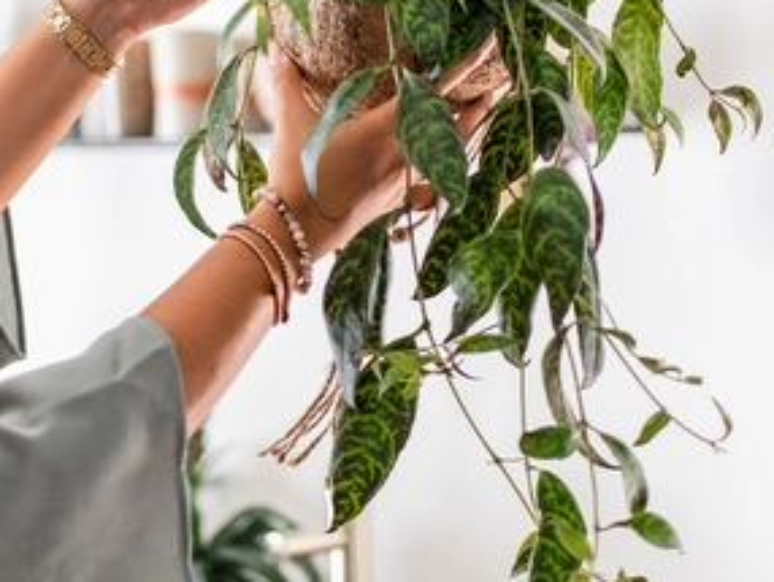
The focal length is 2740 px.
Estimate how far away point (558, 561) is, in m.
1.49
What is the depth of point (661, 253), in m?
2.40
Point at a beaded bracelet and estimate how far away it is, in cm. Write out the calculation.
Location: (293, 234)
Edge pixels: (266, 185), (309, 288)
Apparent size = sqrt((309 - 266)^2 + (288 - 185)^2) = 112 px
Real size ≈ 6.3 cm
Depth = focal length * real size / apparent size = 2740 * 6.3 / 112 = 154.1 cm
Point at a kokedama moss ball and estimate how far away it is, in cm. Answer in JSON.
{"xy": [358, 20], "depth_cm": 160.8}
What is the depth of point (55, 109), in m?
1.86
